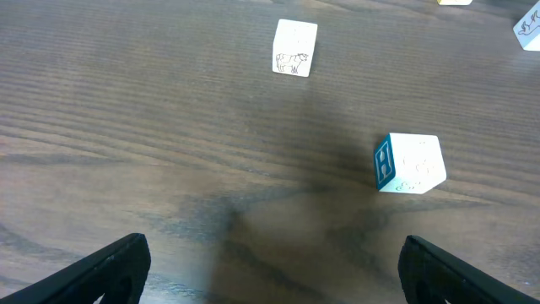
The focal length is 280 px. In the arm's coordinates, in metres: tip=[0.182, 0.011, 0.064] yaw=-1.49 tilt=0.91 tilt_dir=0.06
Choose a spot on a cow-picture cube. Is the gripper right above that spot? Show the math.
Cow-picture cube: at (526, 35)
Where the gripper would land: (266, 265)
Gap right in the picture ≈ 0.236 m
Gap up in the picture ≈ 0.197 m
Picture right, in the arm's axes = (cos(yaw), sin(yaw)) = (cos(-1.49), sin(-1.49)) = (0.081, -0.997)
Picture up, in the arm's axes = (-sin(yaw), cos(yaw)) = (0.997, 0.081)
Move = gap right × picture right + gap up × picture up = 0.236 × (0.081, -0.997) + 0.197 × (0.997, 0.081) = (0.216, -0.219) m
New position = tip + move = (0.182, 0.011) + (0.216, -0.219) = (0.398, -0.208) m
Length of the move = √(0.216² + (-0.219)²) = 0.308 m
Lined up (within 0.02 m)? 0.308 ≥ 0.02, so no
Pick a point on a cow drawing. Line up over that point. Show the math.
Cow drawing: at (285, 60)
Where the gripper would land: (266, 265)
Gap right in the picture ≈ 0.013 m
Gap up in the picture ≈ 0.147 m
Picture right, in the arm's axes = (cos(yaw), sin(yaw)) = (cos(-1.49), sin(-1.49)) = (0.081, -0.997)
Picture up, in the arm's axes = (-sin(yaw), cos(yaw)) = (0.997, 0.081)
Move = gap right × picture right + gap up × picture up = 0.013 × (0.081, -0.997) + 0.147 × (0.997, 0.081) = (0.148, -0.001) m
New position = tip + move = (0.182, 0.011) + (0.148, -0.001) = (0.330, 0.010) m
Length of the move = √(0.148² + (-0.001)²) = 0.148 m
Lined up already (within 0.02 m)? 0.148 ≥ 0.02, so no
